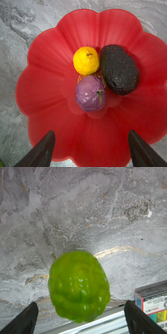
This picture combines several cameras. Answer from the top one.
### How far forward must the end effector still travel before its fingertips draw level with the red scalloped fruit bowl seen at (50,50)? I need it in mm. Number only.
144

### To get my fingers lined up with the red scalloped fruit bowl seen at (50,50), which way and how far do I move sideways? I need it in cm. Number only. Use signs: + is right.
-8.2

